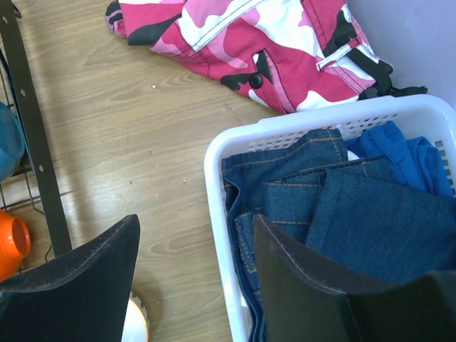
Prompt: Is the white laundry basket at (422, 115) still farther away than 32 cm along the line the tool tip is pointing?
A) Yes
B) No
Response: B)

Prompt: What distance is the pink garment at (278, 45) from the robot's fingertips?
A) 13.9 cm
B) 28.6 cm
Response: B)

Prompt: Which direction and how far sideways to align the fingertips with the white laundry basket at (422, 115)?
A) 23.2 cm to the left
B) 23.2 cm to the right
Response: B)

